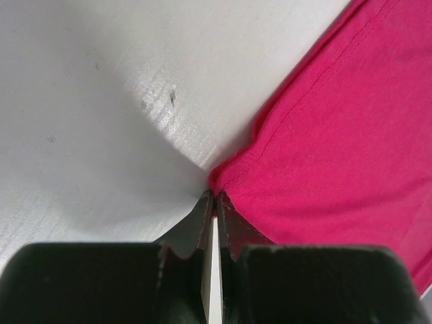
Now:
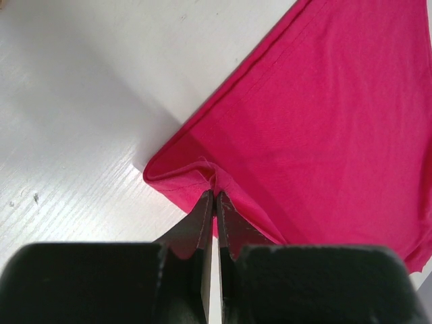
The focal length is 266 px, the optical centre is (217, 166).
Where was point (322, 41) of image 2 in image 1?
out of view
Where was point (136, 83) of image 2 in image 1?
out of view
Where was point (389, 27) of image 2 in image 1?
out of view
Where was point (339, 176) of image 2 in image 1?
out of view
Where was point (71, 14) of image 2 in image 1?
out of view
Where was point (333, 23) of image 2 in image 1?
out of view
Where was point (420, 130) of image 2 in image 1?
out of view
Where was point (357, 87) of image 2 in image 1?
out of view
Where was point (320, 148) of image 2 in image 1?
out of view
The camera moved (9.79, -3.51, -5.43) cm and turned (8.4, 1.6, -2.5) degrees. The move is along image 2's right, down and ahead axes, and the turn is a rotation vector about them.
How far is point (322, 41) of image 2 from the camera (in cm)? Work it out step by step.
In image 1: out of view, so can't triangulate
Estimated depth ~ 24.3 cm
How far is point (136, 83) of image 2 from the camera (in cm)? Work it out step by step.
In image 1: out of view, so can't triangulate
Estimated depth ~ 17.8 cm
